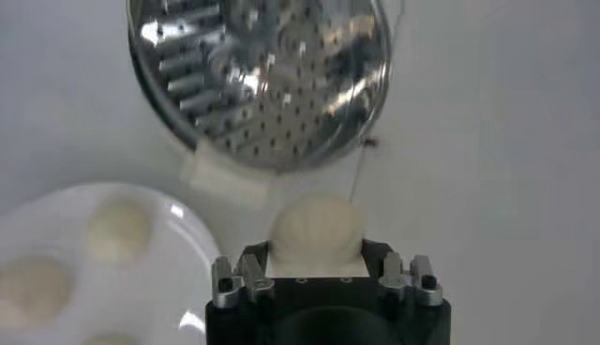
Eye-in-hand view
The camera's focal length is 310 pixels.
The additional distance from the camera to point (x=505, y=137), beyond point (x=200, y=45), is 0.430 m.
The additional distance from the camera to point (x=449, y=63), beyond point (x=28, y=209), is 0.347 m.
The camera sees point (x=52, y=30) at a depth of 0.411 m.
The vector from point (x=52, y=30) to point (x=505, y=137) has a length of 0.942 m.
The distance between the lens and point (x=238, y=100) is 0.377 m.
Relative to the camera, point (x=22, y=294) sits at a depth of 0.388 m.
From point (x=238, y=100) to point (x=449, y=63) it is 0.579 m.
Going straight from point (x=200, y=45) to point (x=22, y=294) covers 0.384 m.
